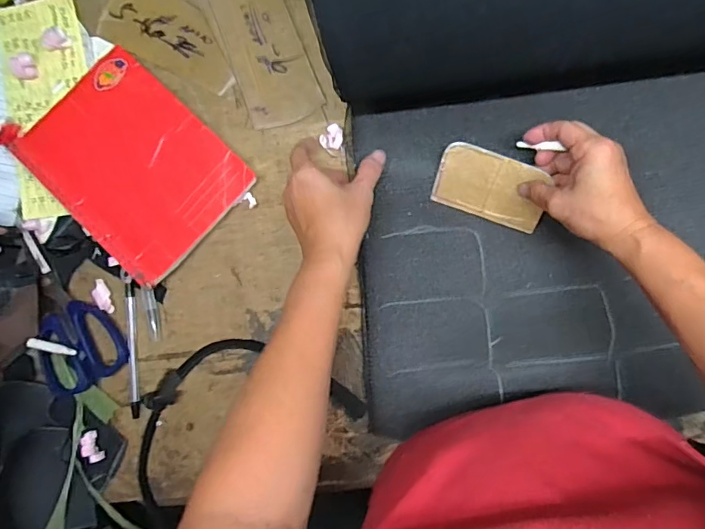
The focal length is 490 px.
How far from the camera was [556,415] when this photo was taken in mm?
329

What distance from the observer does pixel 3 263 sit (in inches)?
21.13

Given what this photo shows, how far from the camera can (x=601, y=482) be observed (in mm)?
266

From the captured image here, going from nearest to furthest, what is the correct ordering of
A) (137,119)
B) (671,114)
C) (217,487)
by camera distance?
1. (217,487)
2. (671,114)
3. (137,119)

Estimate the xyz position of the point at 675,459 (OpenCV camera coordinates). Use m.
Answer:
(0.191, 0.115, 0.274)

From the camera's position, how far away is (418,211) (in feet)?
1.506

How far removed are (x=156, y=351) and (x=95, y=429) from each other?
0.092 metres

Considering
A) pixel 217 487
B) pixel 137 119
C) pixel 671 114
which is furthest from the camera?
pixel 137 119

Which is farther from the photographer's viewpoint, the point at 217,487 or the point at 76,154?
the point at 76,154

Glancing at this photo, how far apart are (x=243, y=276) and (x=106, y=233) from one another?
0.131m

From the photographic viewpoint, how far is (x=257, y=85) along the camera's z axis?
0.489 metres

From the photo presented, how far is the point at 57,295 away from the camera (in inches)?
20.11

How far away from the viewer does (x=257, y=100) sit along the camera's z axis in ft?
1.603

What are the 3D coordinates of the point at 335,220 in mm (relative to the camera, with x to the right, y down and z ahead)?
(-12, -34, 383)

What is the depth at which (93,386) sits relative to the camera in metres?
0.500

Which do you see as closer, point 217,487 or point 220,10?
point 217,487

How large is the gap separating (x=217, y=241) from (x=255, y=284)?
5.4cm

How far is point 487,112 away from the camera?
448 millimetres

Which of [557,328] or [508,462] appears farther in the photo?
[557,328]

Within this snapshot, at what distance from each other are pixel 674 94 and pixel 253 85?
39.9 centimetres

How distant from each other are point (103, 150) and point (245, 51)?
0.544 ft

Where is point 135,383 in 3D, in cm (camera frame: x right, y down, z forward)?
(-20.9, 11.6, 49.9)

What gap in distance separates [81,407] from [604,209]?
0.504 m
